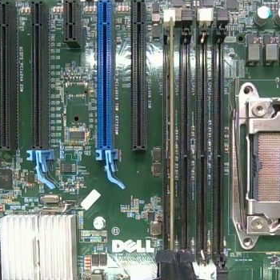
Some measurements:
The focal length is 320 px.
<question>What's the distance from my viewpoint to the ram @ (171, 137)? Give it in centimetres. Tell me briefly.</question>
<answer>Roughly 19.0 cm from the viewpoint.</answer>
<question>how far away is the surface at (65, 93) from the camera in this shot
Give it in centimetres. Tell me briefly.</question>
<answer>Somewhere near 20.2 cm.</answer>
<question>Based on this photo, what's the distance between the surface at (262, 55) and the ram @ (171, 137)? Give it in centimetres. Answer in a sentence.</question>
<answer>My estimate is 7.6 cm.</answer>
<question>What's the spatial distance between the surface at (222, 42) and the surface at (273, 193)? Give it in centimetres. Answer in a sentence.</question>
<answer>My estimate is 9.7 cm.</answer>
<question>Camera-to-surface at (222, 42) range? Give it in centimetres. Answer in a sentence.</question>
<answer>The camera is 19.2 cm from the surface at (222, 42).</answer>
